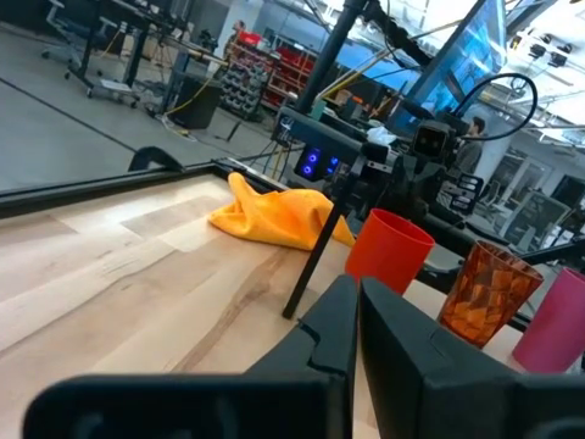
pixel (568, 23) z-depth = 4.810 m
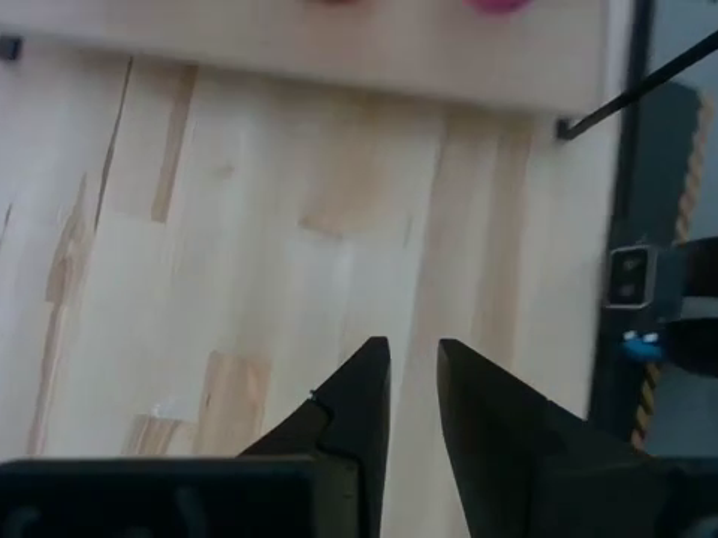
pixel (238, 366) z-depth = 0.329 m
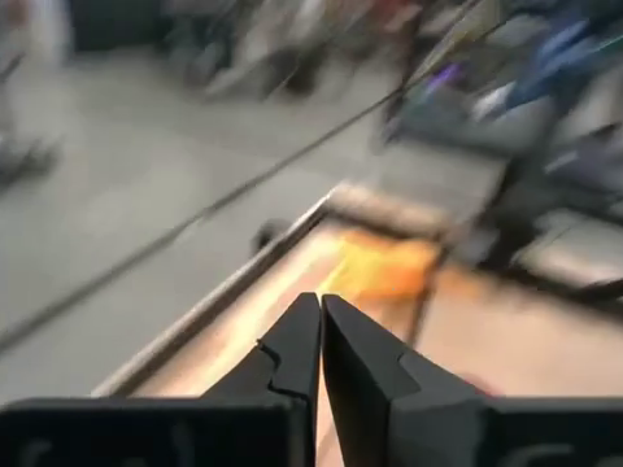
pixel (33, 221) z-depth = 2.100 m
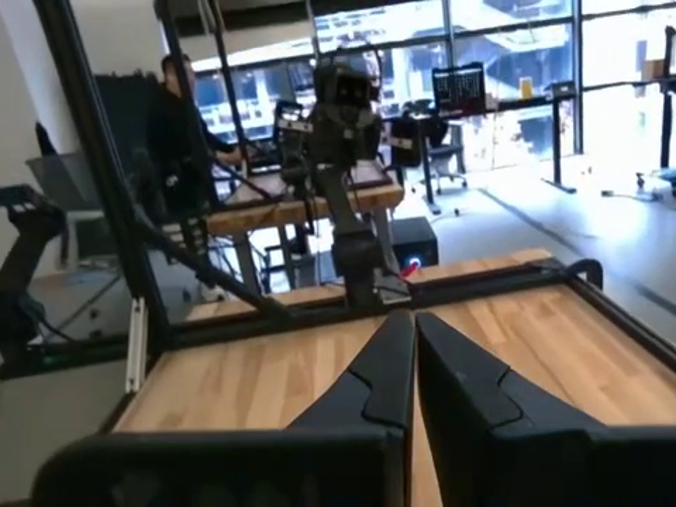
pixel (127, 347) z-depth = 0.841 m
